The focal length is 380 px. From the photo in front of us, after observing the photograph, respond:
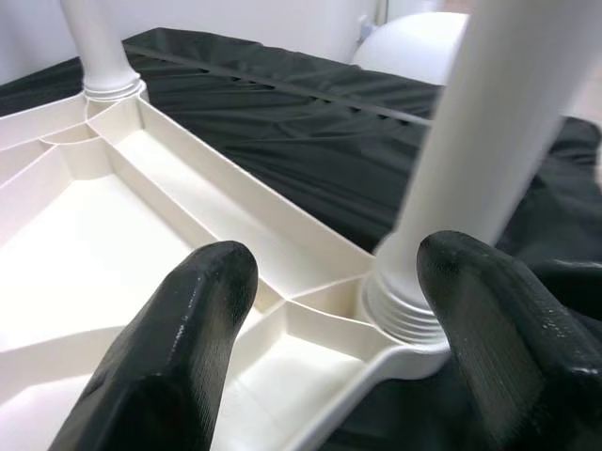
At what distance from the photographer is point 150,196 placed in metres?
0.250

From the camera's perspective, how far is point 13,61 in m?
0.398

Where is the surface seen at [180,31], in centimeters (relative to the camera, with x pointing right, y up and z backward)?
(-19.1, 28.6, -55.9)

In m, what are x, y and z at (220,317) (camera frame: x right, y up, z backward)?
(-0.017, -0.018, -0.075)

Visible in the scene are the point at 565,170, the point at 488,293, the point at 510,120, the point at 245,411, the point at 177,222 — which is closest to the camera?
the point at 488,293

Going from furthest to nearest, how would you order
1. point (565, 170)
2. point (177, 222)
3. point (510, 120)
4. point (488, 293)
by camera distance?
1. point (565, 170)
2. point (177, 222)
3. point (510, 120)
4. point (488, 293)

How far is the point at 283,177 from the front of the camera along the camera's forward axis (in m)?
0.293

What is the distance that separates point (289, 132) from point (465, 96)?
0.807 feet

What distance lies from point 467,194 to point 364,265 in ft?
0.275

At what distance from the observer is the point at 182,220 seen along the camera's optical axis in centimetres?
23.1

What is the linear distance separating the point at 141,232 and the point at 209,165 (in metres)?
0.068

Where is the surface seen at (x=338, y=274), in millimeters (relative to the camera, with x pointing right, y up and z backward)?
(17, -29, -219)

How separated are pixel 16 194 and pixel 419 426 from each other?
0.257 m

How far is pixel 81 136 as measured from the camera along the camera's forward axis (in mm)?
284

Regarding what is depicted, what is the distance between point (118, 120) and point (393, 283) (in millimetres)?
257

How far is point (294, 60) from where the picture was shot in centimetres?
49.8

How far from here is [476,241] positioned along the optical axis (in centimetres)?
8.8

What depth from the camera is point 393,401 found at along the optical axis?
0.169 m

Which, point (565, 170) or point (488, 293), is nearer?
point (488, 293)

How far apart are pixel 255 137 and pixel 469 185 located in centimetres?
24.5

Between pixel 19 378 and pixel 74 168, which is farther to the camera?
pixel 74 168

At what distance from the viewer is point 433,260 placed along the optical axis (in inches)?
3.72

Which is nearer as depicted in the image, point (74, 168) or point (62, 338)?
point (62, 338)
